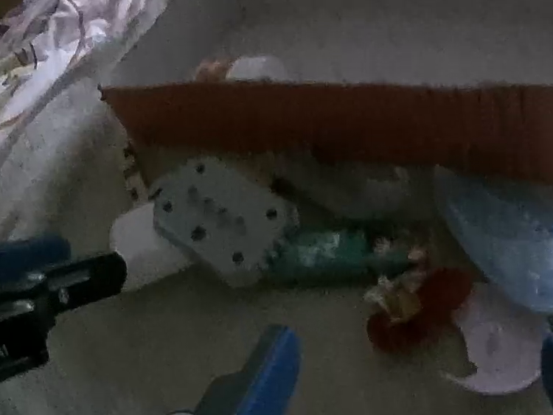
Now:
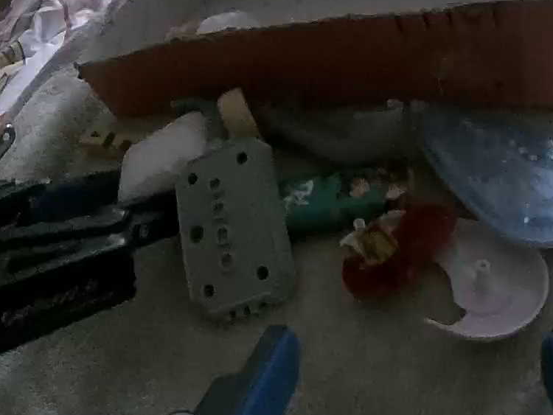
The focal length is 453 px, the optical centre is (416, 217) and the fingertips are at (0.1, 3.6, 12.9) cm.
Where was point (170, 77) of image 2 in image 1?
[194, 111]
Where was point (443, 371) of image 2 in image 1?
out of view
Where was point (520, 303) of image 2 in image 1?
[526, 363]
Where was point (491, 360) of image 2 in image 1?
[497, 410]
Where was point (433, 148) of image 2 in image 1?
[453, 214]
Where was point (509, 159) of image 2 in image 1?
[523, 231]
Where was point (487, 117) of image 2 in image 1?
[503, 188]
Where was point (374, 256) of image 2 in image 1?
[398, 314]
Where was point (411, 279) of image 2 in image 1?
[430, 336]
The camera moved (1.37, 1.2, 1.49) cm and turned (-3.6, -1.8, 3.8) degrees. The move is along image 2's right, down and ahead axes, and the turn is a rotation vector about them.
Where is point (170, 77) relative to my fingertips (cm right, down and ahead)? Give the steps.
Match in image 1: (194, 111)
Lens distortion: too large to triangulate
Estimated depth ≈ 20.1 cm
Right of the camera ≈ -12.7 cm
Down from the camera ≈ -7.2 cm
Offset = (right, down, depth) - fingertips = (-12.7, -7.2, 20.1) - (0.1, 3.6, 12.9) = (-12.8, -10.8, 7.2) cm
Between the fingers? no
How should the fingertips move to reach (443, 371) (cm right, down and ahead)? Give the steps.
Match in image 1: out of view, so can't triangulate
Estimated depth ≈ 13.1 cm
Right of the camera ≈ 0.8 cm
Down from the camera ≈ 4.7 cm
Offset = (right, down, depth) - fingertips = (0.8, 4.7, 13.1) - (0.1, 3.6, 12.9) = (0.7, 1.1, 0.2) cm
Between the fingers? maybe
